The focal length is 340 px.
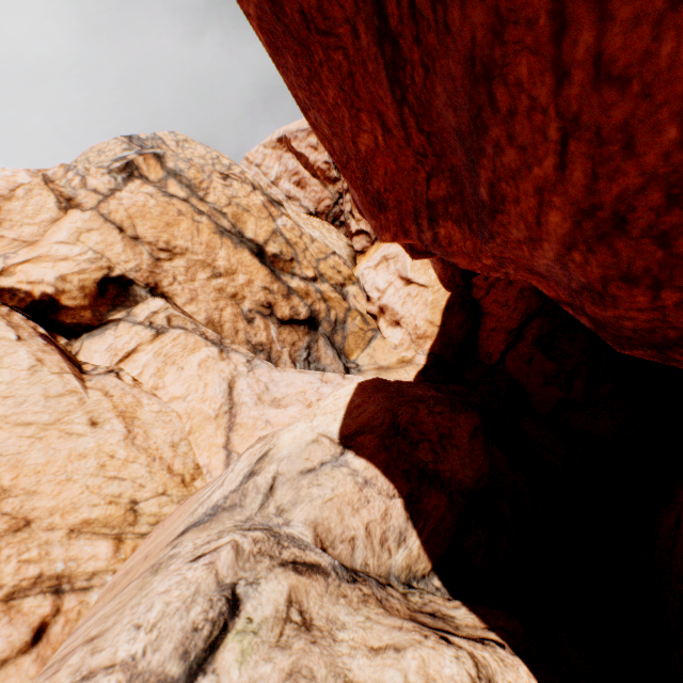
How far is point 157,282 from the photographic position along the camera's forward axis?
15891 mm

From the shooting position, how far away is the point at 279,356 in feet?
61.9

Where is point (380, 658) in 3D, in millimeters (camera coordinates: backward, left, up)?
(-3861, -440, -3590)

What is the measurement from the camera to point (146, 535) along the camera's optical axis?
27.2 ft

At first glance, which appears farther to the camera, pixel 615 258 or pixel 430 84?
pixel 430 84

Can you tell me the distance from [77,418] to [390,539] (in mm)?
9204

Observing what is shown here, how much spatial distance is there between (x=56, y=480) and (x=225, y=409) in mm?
4607

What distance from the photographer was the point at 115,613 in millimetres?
4129

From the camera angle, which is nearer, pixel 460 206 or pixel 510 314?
pixel 460 206

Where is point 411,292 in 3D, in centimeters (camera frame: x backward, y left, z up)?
(-2169, -444, 308)

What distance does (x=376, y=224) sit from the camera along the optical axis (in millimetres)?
4344

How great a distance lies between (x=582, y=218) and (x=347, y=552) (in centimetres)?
550

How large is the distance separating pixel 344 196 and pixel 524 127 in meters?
29.2

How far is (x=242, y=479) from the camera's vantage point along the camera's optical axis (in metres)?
5.83

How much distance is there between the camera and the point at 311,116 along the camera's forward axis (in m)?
3.48

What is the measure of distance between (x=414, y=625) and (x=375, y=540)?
4.85ft

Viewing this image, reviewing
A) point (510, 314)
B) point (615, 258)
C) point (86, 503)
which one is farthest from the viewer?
point (510, 314)

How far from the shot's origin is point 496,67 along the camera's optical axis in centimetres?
151

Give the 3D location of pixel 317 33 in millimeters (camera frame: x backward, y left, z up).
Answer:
(-2312, 163, 2085)

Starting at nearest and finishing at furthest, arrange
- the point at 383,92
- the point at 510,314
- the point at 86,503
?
1. the point at 383,92
2. the point at 86,503
3. the point at 510,314

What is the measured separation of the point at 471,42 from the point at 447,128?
67cm

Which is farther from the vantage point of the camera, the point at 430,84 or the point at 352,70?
the point at 352,70

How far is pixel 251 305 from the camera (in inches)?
746
